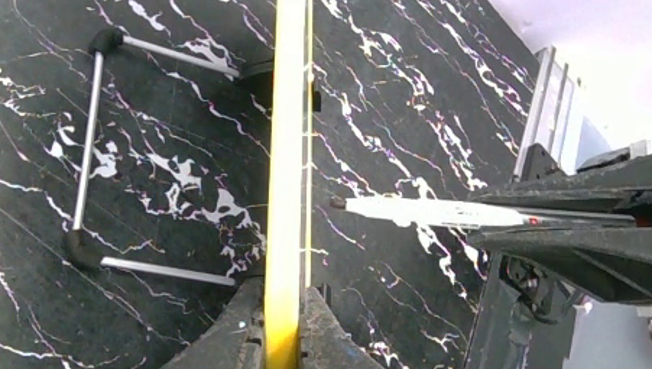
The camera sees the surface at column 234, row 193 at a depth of 42 cm.
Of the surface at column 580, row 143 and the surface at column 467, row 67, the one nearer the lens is the surface at column 467, row 67.
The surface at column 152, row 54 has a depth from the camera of 42 cm.
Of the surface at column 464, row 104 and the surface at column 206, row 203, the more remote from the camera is the surface at column 464, row 104.
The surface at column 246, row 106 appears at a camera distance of 46 cm.
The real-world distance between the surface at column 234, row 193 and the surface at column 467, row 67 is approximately 37 cm.
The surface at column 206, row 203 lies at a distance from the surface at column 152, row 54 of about 11 cm.
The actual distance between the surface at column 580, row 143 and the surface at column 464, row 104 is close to 23 cm.
